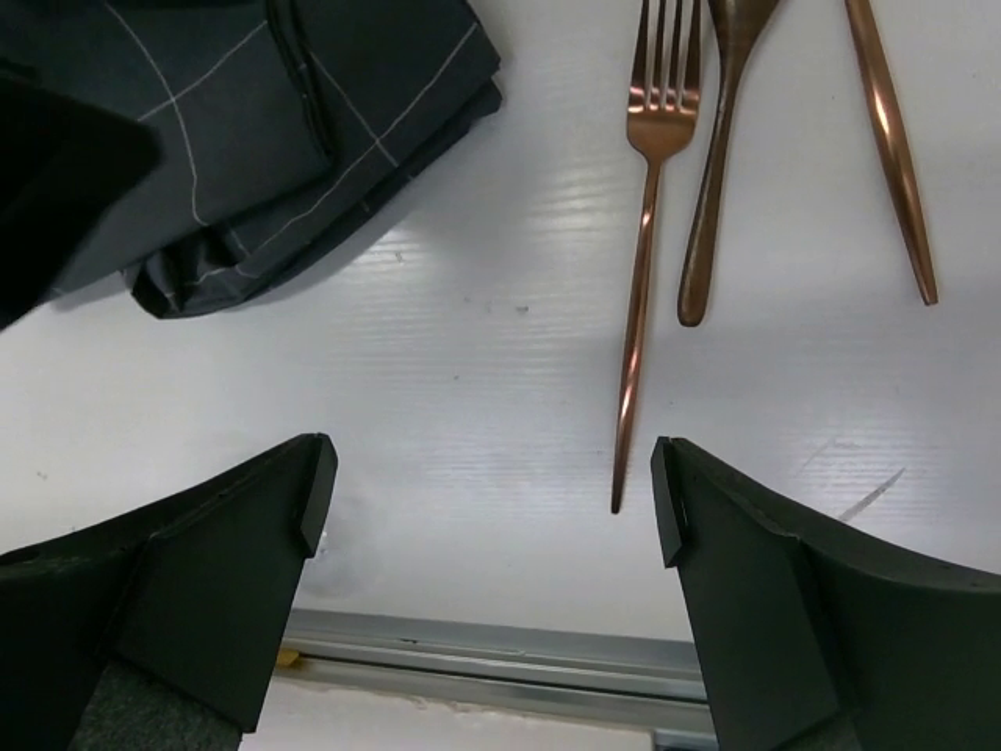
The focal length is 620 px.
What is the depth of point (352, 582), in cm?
34.6
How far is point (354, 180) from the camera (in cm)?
26.5
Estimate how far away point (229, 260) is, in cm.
29.1
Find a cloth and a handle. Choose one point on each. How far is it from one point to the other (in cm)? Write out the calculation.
Cloth: at (293, 110), depth ≈ 26.9 cm
Handle: at (645, 249), depth ≈ 25.1 cm
Gap across the image ≈ 16.5 cm
Depth gap = 26.9 - 25.1 = 1.8 cm
Total distance = sqrt(gap across the image^2 + depth gap^2) = sqrt(16.5^2 + 1.8^2) = 16.6 cm
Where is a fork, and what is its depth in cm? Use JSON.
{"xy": [662, 116], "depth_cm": 23.8}
